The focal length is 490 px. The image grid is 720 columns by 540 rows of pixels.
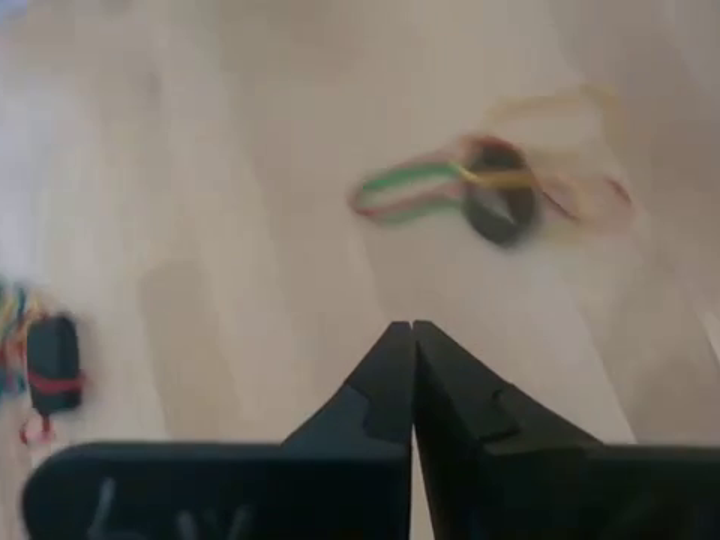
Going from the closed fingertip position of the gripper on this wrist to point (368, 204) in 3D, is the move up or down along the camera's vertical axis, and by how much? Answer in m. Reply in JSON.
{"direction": "up", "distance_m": 0.054}

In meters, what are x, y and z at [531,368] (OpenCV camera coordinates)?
(0.085, 0.048, 0.239)

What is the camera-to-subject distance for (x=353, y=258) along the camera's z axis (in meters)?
0.269

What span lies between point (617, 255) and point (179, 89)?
27.9 centimetres

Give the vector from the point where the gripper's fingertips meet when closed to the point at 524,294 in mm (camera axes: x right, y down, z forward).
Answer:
(73, -5, 136)

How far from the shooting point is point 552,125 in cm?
25.5

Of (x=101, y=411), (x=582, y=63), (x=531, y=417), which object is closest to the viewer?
(x=531, y=417)

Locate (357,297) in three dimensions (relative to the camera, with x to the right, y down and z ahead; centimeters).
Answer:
(-0.1, 1.5, 26.5)

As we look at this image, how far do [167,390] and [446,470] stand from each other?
246 mm

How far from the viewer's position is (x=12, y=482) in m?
0.297

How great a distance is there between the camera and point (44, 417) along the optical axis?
29.9 centimetres

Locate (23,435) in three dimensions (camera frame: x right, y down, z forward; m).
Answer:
(-0.210, 0.103, 0.300)

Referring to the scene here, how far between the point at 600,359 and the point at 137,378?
0.256 meters

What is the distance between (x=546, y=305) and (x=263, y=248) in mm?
158

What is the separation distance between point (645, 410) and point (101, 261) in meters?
0.317

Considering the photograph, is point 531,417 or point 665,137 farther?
point 665,137

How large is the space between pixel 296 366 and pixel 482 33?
8.42 inches

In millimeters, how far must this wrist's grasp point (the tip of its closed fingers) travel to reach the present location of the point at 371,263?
159

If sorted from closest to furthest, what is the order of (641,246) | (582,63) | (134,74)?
(641,246) → (582,63) → (134,74)

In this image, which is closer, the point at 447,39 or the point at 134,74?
the point at 447,39

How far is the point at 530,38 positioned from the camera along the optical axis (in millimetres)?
266

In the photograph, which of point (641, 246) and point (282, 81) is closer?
point (641, 246)

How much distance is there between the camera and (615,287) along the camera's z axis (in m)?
0.236

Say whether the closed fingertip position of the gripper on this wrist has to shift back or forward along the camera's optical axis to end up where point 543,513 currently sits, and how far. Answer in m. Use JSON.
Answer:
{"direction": "back", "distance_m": 0.064}

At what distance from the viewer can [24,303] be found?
1.035 ft

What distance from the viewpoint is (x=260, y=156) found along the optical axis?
0.293 m

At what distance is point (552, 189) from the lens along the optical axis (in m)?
0.250
